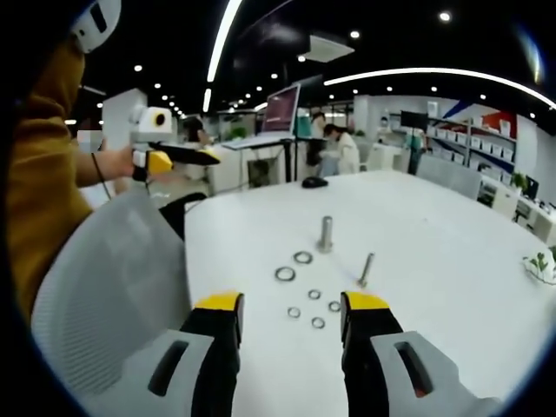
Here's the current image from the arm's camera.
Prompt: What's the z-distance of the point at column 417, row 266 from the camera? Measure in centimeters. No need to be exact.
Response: 26 cm

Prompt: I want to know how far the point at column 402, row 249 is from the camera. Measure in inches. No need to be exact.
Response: 12 in

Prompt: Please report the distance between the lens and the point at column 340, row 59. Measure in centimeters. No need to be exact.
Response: 302 cm

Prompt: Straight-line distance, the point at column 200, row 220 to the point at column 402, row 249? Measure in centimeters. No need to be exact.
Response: 48 cm

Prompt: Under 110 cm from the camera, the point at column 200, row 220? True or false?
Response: True

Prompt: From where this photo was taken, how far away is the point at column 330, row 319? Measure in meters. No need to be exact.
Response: 0.20 m

